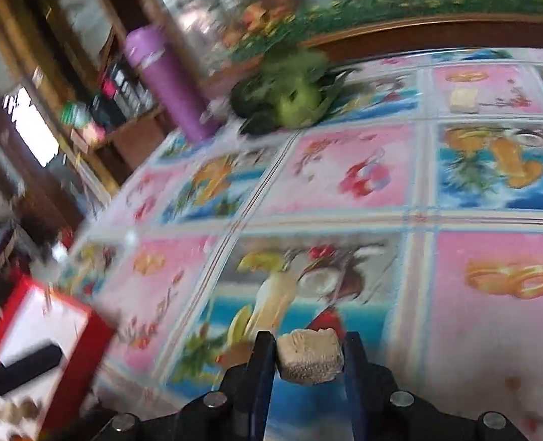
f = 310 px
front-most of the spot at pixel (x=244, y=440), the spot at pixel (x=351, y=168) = spot at pixel (x=244, y=440)
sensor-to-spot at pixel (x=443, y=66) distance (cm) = 33.2
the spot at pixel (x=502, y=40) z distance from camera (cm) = 72.6
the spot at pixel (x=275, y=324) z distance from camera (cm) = 16.8
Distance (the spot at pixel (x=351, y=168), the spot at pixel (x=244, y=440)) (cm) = 22.3
